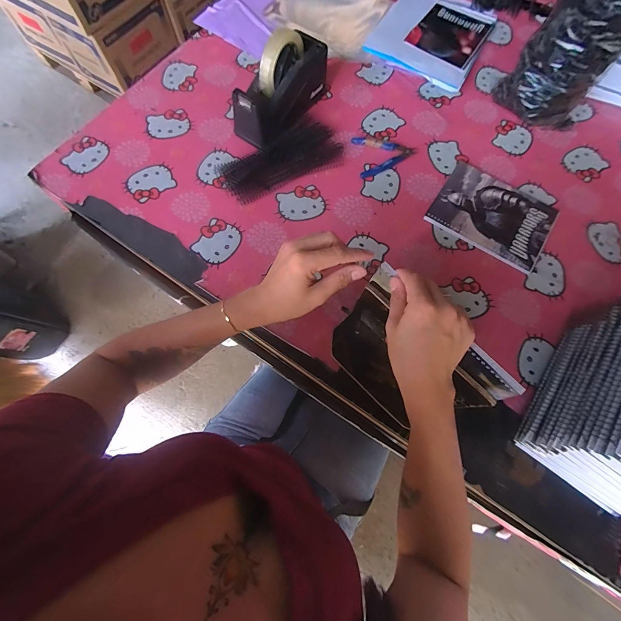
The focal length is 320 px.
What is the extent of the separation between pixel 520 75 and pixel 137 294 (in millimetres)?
1569

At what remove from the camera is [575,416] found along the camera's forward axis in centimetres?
37.2

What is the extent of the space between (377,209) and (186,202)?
0.35 metres

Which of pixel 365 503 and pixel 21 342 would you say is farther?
pixel 21 342

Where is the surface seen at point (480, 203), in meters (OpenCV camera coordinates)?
(0.313, -0.197, 0.584)

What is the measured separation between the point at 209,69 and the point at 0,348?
4.007ft

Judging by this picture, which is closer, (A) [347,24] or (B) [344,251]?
(B) [344,251]

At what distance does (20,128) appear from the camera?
1961 mm

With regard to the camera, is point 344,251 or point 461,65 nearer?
point 344,251

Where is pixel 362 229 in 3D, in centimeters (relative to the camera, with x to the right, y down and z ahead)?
(9.3, -14.5, 56.9)

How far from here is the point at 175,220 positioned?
565 mm

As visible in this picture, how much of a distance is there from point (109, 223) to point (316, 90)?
471 millimetres

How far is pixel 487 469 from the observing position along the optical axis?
0.45 meters

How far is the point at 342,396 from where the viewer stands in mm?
482

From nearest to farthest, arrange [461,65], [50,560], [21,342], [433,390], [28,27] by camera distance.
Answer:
[50,560], [433,390], [461,65], [21,342], [28,27]

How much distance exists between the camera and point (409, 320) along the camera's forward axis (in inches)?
12.48

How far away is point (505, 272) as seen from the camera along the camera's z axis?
54.5 centimetres

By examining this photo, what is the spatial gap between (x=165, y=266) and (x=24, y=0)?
2.11m

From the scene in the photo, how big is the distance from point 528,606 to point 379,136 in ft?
5.63

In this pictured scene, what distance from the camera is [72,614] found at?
0.16 metres

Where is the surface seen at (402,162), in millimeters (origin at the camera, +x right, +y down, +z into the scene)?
(178, -286, 614)

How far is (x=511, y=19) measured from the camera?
0.76 m

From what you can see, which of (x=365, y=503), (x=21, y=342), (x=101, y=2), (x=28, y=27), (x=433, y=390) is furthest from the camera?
(x=28, y=27)
